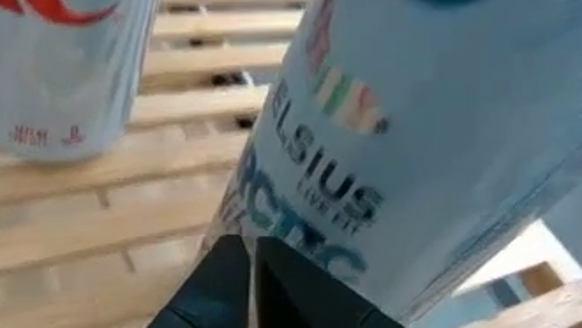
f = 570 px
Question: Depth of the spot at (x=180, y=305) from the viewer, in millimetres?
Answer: 74

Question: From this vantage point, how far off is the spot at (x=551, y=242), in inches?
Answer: 10.7

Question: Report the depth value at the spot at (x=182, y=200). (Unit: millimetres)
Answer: 213

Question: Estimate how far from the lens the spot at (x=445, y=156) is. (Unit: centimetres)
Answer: 8.9

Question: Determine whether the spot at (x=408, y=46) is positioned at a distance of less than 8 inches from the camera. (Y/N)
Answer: Y

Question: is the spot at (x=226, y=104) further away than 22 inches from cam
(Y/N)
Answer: N

